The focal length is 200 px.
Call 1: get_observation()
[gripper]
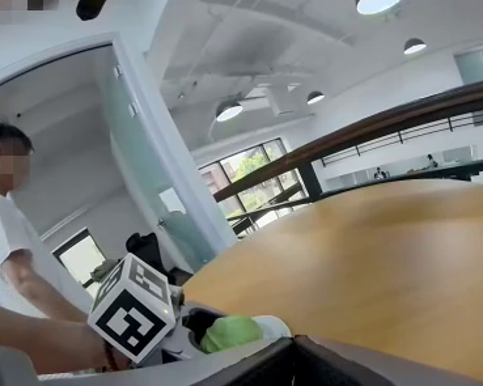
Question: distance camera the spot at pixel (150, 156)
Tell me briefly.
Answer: About 58.0 inches from the camera.

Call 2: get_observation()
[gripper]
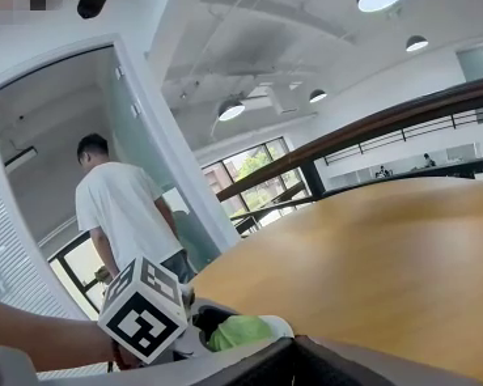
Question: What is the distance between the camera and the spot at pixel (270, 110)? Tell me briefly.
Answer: Roughly 237.5 inches from the viewpoint.

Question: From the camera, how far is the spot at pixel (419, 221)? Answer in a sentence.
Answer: It's 10.8 inches away.

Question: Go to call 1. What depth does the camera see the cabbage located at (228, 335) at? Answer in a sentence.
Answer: The depth is 8.6 inches.

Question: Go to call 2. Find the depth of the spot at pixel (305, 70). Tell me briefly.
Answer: Estimated at 236.3 inches.

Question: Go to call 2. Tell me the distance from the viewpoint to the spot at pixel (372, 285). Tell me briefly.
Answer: Approximately 8.4 inches.

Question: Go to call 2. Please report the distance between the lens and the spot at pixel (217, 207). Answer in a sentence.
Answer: I'd say 57.5 inches.

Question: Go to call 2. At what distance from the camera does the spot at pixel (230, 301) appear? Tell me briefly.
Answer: 16.1 inches or so.

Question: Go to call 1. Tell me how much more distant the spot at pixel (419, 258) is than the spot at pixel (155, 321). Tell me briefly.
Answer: About 1.6 inches further away.

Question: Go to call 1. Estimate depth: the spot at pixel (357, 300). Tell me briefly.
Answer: Approximately 8.2 inches.

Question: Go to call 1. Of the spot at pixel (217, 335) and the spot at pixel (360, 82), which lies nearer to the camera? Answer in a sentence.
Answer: It looks like the spot at pixel (217, 335) is nearer.

